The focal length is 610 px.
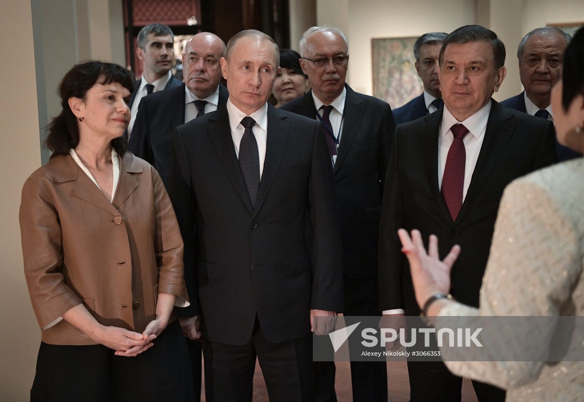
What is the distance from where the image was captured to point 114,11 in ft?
28.9

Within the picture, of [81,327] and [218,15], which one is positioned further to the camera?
[218,15]

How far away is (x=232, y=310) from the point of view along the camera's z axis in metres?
2.55

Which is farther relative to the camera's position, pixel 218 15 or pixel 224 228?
pixel 218 15

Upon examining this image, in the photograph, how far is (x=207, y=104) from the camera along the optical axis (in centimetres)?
372

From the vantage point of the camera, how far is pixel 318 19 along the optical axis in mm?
7477

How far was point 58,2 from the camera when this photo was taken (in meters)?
5.06

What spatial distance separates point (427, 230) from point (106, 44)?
16.8 ft

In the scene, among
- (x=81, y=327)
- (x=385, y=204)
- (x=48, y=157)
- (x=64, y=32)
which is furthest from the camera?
(x=64, y=32)

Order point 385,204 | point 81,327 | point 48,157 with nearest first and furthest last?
point 81,327 → point 385,204 → point 48,157

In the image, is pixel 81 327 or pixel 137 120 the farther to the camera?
pixel 137 120

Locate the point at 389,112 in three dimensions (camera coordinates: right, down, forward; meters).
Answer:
(0.54, -0.49, 3.37)

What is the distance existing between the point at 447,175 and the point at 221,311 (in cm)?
110

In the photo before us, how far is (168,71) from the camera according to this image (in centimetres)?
510

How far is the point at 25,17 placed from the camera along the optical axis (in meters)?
2.97

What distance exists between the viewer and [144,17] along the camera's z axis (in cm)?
944

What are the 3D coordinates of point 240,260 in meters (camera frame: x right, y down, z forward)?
(-0.21, 0.25, 2.54)

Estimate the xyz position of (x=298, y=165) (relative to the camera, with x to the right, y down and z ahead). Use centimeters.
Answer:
(3, -15, 259)

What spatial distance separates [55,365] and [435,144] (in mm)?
1731

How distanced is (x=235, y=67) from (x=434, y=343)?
1479 mm

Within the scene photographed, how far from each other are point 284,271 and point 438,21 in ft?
23.9

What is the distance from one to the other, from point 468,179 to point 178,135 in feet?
4.11

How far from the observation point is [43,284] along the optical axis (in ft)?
7.29
